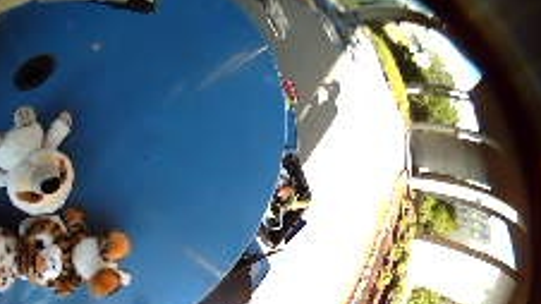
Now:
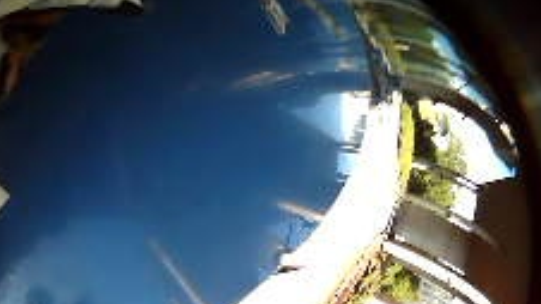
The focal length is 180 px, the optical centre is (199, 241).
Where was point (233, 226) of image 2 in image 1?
[196, 257]
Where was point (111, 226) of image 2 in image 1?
[157, 272]
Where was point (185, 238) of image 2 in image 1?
[180, 268]
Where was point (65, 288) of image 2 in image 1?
[149, 293]
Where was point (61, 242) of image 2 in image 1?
[145, 281]
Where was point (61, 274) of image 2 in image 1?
[147, 289]
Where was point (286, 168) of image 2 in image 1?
[212, 226]
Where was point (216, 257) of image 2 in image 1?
[194, 270]
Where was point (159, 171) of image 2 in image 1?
[164, 254]
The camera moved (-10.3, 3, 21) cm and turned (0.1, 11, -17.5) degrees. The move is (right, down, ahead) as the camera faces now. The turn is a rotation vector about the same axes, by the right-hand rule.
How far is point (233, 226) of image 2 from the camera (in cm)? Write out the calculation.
In image 1: (196, 257)
Lens distortion: small
With the camera's turn undone = (196, 257) rotated by (-0.1, -11, 17.5) degrees = (157, 251)
Shift in x = 157 − 233 = -76 px
Pixels from centre = 157 − 199 = -42 px
Depth = (focal length × move right − pixels from centre × move ahead) / shift = (180 × (-10.3) − (-42) × 21) / (-76) = (-1854 − (-882)) / (-76) = -972 / (-76) = 12.8 cm
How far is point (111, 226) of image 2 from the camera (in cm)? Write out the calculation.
In image 1: (157, 272)
Lens distortion: too large to triangulate
Depth by eye ≈ 8.3 cm
